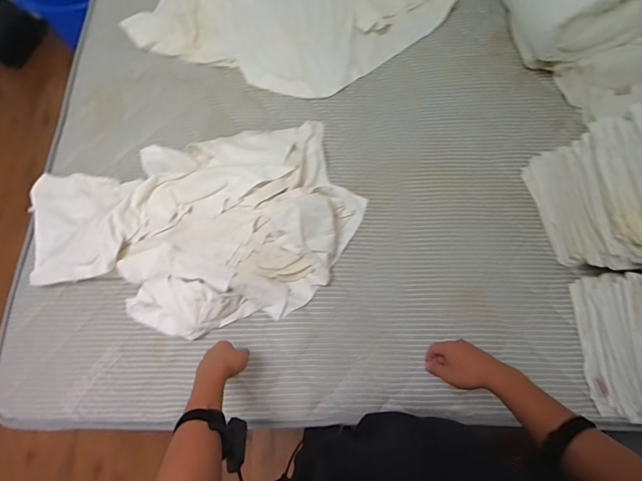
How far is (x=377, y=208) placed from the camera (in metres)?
1.01

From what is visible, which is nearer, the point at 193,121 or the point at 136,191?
the point at 136,191

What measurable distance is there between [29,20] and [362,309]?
2.05 metres

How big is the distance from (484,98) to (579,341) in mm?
663

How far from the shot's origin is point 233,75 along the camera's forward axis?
112.1 centimetres

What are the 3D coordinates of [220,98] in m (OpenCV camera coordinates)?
(-0.283, -0.401, 1.105)

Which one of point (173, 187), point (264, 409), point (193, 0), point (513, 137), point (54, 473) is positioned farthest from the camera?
point (54, 473)

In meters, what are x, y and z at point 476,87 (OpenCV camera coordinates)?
(0.436, -0.428, 1.110)

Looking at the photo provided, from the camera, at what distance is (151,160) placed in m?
1.01

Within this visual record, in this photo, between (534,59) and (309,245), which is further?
(534,59)

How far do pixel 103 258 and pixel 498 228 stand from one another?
0.93 m

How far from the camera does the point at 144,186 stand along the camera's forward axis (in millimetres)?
922

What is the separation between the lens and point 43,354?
865 mm

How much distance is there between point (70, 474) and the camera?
134.4 centimetres

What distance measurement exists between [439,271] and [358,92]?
0.55m

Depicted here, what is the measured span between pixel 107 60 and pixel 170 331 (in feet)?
2.63

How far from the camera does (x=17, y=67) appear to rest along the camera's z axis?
1820mm

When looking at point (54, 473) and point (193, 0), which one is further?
point (54, 473)

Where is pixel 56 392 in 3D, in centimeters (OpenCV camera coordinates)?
(-56.2, 32.3, 84.3)

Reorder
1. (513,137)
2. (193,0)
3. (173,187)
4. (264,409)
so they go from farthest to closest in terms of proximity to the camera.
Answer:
(193,0), (513,137), (173,187), (264,409)

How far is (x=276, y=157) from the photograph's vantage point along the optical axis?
971 mm

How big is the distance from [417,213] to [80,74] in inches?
39.98

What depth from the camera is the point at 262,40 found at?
113.0 centimetres
